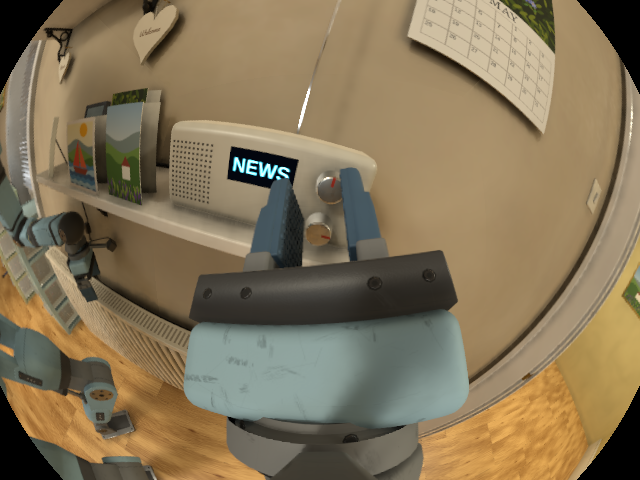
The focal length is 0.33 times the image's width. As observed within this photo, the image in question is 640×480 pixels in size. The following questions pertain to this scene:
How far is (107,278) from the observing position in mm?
461

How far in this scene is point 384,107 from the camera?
232 mm

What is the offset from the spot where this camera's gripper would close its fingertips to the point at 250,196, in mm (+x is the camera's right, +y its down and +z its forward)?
(-61, -12, 48)

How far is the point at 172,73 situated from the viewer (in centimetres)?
20.3

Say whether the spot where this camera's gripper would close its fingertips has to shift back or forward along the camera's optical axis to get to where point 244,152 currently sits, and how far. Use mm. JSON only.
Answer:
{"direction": "forward", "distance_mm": 29}

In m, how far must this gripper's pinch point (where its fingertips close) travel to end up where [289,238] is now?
0.038

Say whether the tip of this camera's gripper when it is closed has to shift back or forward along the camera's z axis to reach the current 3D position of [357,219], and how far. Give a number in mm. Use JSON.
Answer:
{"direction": "back", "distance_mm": 42}

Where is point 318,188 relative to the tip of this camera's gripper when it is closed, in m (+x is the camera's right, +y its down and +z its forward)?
(-0.001, -0.011, 0.022)

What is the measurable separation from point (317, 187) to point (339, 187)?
0.052 feet

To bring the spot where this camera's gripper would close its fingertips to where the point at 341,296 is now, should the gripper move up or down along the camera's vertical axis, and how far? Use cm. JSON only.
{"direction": "down", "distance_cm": 4.4}

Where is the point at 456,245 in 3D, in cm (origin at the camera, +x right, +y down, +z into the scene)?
(24.4, 1.0, 32.5)

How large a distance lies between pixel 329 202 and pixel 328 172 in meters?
0.024

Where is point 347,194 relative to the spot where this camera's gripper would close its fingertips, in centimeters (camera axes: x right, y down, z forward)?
(1.3, 0.5, -3.1)

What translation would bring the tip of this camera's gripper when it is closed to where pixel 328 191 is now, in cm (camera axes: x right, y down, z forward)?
(0.6, -0.9, 2.3)

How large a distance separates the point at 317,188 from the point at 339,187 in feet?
0.052

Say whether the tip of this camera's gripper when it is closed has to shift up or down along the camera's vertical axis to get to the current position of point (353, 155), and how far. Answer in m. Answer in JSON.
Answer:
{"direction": "up", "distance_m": 0.041}

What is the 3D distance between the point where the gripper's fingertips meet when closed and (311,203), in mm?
50

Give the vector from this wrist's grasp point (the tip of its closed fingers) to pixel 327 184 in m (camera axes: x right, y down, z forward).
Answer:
(0.005, -0.013, 0.020)

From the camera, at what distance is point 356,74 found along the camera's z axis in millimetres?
213

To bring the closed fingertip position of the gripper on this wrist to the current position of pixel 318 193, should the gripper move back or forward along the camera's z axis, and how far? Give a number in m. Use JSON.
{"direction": "forward", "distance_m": 0.024}
